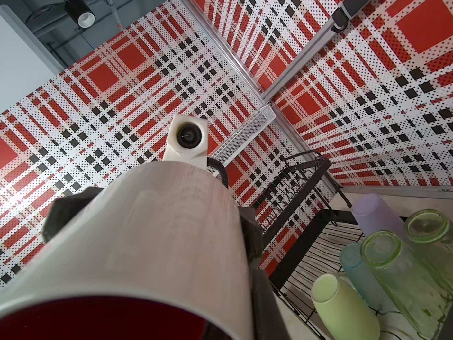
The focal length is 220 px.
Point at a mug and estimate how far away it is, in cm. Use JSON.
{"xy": [350, 321], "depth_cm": 35.4}
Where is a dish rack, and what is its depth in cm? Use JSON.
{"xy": [333, 230], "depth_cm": 67.9}
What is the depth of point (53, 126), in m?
0.715
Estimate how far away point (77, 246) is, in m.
0.060
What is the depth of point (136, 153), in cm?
77.0
